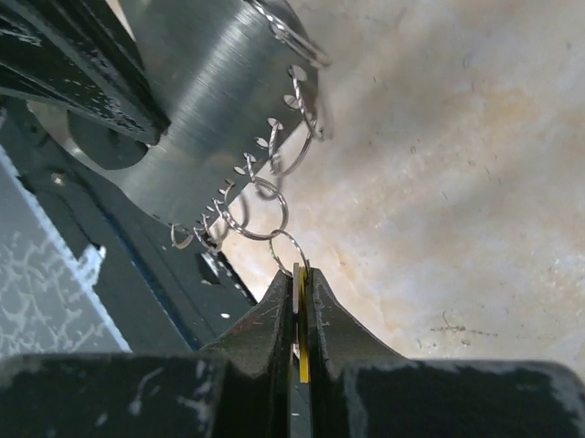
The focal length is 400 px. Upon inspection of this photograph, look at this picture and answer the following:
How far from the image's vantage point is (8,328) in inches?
14.89

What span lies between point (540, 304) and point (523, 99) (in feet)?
0.314

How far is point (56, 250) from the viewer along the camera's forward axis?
1.079 ft

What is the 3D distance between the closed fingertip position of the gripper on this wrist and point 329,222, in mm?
78

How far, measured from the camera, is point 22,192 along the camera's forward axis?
0.338 metres

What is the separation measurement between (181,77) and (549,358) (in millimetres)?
200

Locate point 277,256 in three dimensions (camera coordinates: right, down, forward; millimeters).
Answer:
(-9, 23, 241)

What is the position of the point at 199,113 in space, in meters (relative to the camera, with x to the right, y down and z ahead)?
(-0.025, -0.029, 0.109)

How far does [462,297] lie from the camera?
0.196 meters

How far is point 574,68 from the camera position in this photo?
0.160m

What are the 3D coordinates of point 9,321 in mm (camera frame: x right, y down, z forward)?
(-261, 95, 375)

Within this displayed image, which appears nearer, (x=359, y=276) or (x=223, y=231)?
(x=359, y=276)

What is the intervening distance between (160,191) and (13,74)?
0.062 meters

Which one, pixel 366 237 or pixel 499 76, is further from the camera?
pixel 366 237

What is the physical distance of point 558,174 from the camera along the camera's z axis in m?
0.168

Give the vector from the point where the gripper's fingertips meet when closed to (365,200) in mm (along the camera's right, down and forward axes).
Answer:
(35, -32, 62)

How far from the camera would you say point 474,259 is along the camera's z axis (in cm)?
19.0

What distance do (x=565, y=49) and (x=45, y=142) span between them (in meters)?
0.341

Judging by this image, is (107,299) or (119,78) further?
(107,299)

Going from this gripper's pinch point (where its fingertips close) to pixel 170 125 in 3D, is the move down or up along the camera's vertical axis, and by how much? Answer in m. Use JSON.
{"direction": "up", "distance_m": 0.049}

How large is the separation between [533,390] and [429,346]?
0.192 m

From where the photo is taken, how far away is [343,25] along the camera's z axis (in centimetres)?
20.1

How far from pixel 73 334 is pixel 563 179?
0.365 metres

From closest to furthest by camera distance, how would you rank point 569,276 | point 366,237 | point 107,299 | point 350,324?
point 350,324 → point 569,276 → point 366,237 → point 107,299

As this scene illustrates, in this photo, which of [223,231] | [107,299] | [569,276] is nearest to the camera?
[569,276]

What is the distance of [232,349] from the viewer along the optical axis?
0.076 m

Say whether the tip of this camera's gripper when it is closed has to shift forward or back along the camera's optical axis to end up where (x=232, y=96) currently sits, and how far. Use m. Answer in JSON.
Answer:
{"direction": "back", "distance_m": 0.052}
